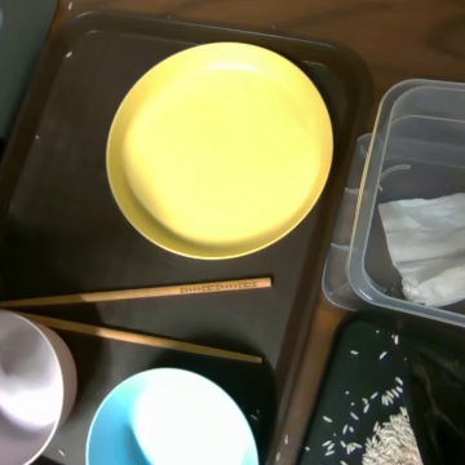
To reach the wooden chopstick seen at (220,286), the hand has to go right.
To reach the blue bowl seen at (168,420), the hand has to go left.
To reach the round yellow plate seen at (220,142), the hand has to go right.
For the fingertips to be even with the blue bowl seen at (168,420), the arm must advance 16 cm.
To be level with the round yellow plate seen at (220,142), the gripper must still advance 29 cm.
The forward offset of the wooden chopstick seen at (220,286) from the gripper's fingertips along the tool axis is 22 cm.
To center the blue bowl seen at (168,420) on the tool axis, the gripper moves 2 cm left and 19 cm down.
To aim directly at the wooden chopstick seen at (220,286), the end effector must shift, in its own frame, down.
